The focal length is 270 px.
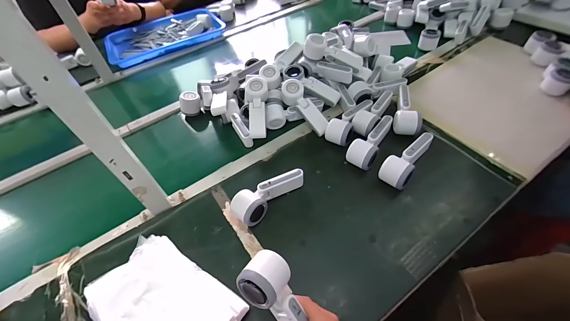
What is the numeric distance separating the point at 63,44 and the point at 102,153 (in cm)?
105.1

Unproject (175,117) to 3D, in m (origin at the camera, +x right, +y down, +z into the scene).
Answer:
(-0.335, -0.131, 0.821)

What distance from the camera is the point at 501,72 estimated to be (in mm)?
851

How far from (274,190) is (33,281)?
49.4 cm

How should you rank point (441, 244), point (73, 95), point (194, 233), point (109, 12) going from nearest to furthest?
point (73, 95) → point (441, 244) → point (194, 233) → point (109, 12)

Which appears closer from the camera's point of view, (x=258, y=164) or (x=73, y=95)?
(x=73, y=95)

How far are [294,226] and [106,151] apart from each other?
0.355 metres

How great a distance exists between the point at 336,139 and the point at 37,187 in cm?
159.8

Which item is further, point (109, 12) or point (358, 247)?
point (109, 12)

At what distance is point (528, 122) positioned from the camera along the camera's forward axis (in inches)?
26.25

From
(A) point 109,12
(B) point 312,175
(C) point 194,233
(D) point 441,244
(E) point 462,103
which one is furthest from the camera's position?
(A) point 109,12

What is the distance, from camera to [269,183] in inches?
21.76

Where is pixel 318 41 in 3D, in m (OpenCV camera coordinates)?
(0.089, -0.315, 0.710)

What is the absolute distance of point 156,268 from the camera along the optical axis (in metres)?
0.453

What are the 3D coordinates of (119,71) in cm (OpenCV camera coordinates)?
(-62.5, -33.3, 100.7)

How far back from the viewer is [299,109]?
691 mm

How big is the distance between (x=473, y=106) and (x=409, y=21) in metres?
0.388

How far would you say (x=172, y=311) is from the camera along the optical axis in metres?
0.412

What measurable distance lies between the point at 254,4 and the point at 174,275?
143.4cm

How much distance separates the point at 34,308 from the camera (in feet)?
1.575

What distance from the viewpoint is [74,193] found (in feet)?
4.748

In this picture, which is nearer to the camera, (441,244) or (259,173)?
(441,244)

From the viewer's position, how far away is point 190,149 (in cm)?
72.9
